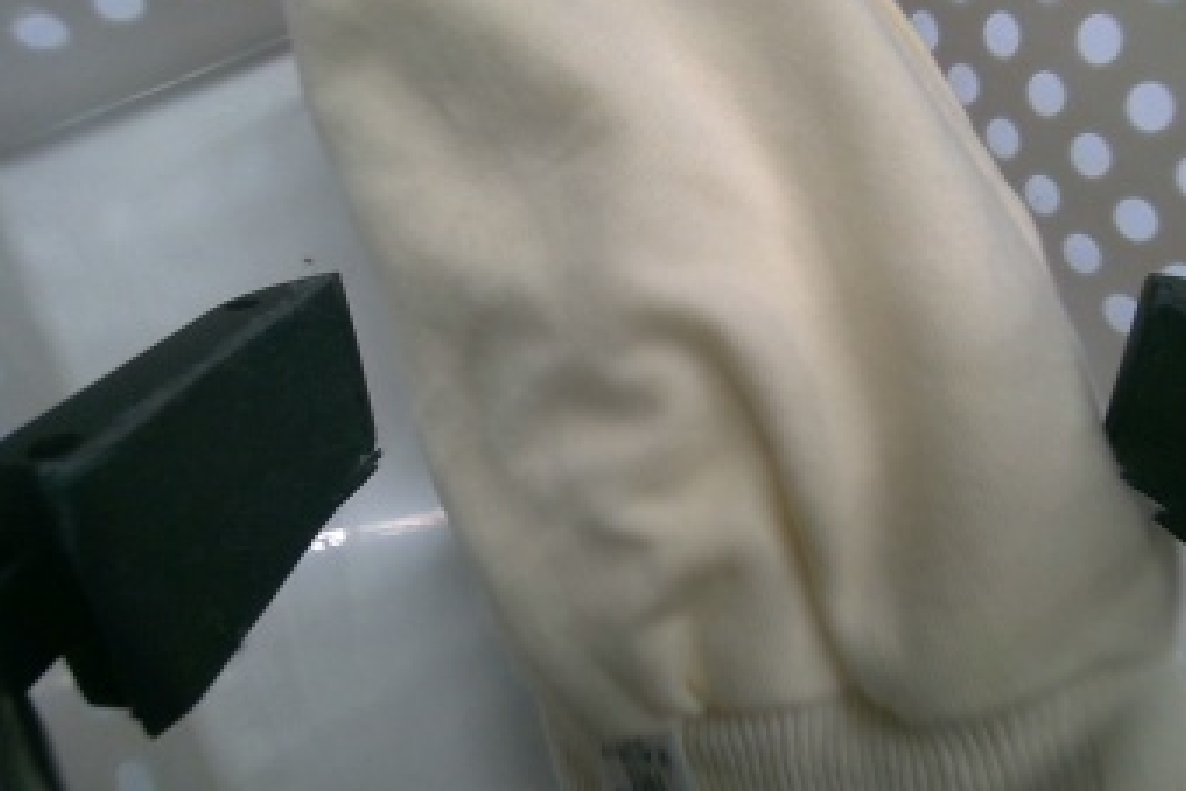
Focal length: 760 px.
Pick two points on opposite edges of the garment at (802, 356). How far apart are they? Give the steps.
Physical size ≈ 8.8 cm
Opposite edges: (436, 477), (1048, 275)
Size in pixels = sqrt((1048 - 436)^2 + (477 - 275)^2) = 644 px
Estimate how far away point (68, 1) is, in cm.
14.4
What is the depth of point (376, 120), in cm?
11.3
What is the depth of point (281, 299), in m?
0.075
